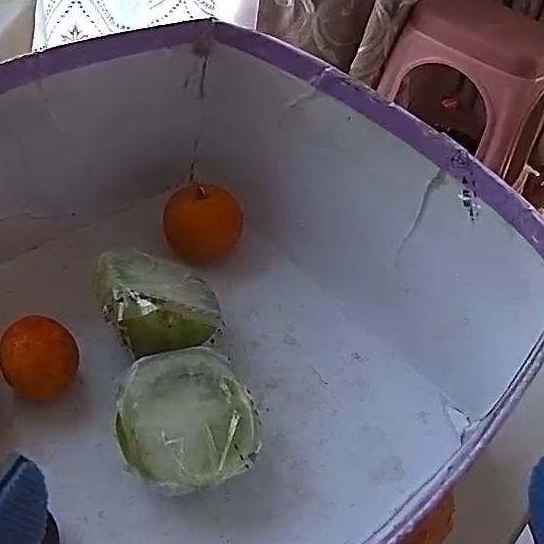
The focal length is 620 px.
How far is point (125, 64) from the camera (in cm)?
30.0
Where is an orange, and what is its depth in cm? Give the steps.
Position in the image: (200, 214)
Edges: (163, 223), (242, 223)
Size in pixels = 242 - 163 = 79 px
Actual size: about 4.4 cm
Depth = focal length * actual size / size in pixels = 620 * 4.4 / 79 = 34.5 cm
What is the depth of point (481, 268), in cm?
27.0
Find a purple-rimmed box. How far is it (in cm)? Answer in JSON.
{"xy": [394, 295], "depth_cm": 31.7}
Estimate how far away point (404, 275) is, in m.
0.308
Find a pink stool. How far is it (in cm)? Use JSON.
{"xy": [505, 56], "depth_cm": 98.2}
